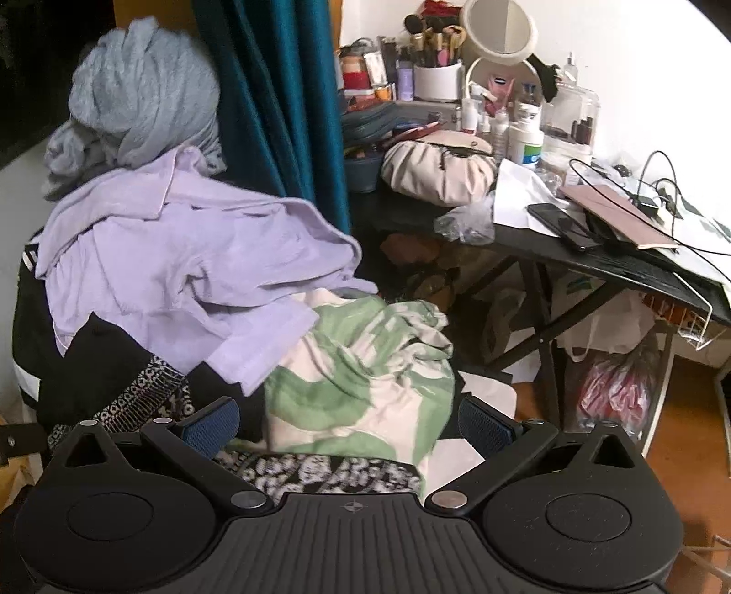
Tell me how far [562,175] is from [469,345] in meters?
0.661

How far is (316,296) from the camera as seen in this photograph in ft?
1.411

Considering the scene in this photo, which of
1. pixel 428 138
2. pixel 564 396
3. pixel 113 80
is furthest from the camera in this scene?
pixel 564 396

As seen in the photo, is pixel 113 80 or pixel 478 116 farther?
pixel 478 116

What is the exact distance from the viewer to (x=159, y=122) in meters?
0.313

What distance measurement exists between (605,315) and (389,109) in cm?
76.7

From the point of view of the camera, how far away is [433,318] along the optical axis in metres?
0.552

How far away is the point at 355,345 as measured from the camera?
1.310 feet

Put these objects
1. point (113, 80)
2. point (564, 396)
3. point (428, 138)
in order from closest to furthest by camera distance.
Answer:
point (113, 80), point (428, 138), point (564, 396)

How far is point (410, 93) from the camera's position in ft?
2.310

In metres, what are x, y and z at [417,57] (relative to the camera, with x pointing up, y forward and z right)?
(0.614, 0.628, 0.161)

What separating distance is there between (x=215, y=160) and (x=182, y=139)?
0.298 feet

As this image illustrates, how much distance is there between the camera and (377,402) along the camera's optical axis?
0.361 metres

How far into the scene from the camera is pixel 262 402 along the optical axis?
1.094 feet

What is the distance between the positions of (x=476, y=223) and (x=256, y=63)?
0.391 meters

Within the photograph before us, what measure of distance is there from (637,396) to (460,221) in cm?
84.3

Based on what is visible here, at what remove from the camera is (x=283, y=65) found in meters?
0.347

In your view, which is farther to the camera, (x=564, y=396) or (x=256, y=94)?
(x=564, y=396)

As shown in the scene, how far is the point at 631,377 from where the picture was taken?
0.782m

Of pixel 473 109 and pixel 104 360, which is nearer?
pixel 104 360

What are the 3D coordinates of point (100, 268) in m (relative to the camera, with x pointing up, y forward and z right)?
(0.055, 0.307, -0.278)

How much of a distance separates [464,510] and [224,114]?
514mm

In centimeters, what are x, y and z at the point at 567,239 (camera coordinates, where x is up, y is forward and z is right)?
(13.6, 50.4, 38.0)
